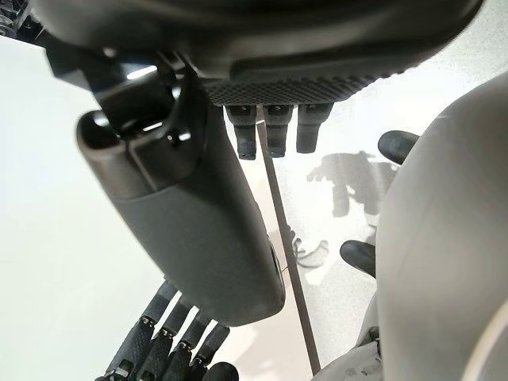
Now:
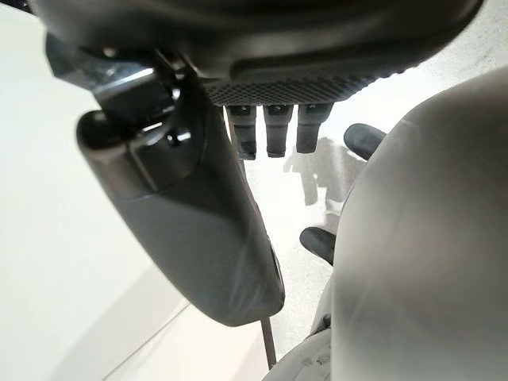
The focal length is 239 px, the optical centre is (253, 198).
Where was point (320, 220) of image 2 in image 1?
[360, 232]
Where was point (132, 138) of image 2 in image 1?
on the gripper
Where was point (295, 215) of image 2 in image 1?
[333, 229]
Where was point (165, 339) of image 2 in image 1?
hidden
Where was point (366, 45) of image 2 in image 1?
on the gripper
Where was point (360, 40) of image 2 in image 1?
on the gripper
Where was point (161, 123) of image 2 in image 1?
on the gripper
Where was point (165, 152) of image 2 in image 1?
on the gripper
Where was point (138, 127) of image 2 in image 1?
on the gripper
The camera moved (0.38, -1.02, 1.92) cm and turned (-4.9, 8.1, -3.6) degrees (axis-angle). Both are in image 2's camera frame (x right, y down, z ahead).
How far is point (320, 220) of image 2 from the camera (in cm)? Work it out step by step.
Same point in image 1: (360, 232)
Lens distortion: small
Corrected for the turn = (360, 232) rotated by (4.9, -8.1, 3.6) degrees = (319, 215)
Shift in y = 215 - 220 = -5 px, too small to triangulate
Depth ≈ 66.0 cm
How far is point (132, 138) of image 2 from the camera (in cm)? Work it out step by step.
Same point in image 1: it moves with the camera, so can't triangulate
Depth ≈ 5.1 cm
